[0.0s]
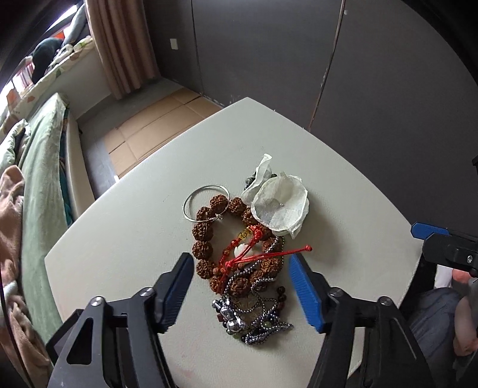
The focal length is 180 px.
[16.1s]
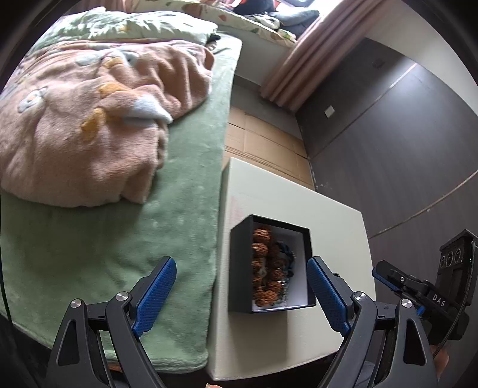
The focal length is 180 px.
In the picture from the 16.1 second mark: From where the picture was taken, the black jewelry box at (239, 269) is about 20.8 cm away.
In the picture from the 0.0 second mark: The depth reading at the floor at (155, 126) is 89.2 cm.
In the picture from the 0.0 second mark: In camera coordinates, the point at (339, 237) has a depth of 16.9 cm.
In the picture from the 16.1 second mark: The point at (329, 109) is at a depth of 117.8 cm.
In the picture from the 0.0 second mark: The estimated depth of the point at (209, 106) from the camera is 94.3 cm.
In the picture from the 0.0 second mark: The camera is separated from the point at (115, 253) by 16.5 cm.
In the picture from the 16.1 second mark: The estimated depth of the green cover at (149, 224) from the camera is 21.0 cm.
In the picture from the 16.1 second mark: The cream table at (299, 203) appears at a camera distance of 36.1 cm.
